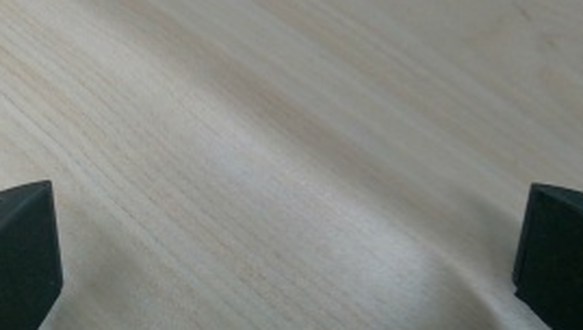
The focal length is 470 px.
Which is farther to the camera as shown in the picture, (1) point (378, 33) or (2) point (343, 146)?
(1) point (378, 33)

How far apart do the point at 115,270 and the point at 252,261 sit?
40 mm

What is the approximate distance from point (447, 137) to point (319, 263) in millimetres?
69

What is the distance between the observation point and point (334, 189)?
15.7 centimetres

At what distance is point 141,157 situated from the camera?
0.505 feet

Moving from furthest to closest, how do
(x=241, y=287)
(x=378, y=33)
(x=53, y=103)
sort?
(x=378, y=33), (x=53, y=103), (x=241, y=287)

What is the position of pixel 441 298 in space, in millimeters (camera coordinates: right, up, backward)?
(43, -39, -142)

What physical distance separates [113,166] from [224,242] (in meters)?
0.046

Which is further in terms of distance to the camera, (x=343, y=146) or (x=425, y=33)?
(x=425, y=33)

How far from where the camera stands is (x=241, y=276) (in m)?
0.137

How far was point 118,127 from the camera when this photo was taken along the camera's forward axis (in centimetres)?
15.8

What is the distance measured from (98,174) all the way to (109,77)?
0.136ft

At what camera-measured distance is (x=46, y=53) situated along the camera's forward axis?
0.558ft

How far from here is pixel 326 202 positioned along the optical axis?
15.5cm

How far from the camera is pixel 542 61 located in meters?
0.197

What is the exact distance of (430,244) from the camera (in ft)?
0.498

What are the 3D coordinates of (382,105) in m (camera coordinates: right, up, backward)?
(0.033, 0.022, -0.177)

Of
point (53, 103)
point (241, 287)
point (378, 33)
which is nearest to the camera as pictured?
point (241, 287)

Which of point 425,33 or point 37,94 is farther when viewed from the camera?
point 425,33

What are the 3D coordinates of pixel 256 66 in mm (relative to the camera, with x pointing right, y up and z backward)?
(-14, 37, -179)

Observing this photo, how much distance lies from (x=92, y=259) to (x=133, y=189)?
0.082 feet

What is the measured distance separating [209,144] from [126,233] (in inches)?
1.61

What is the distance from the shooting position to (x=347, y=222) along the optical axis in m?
0.152
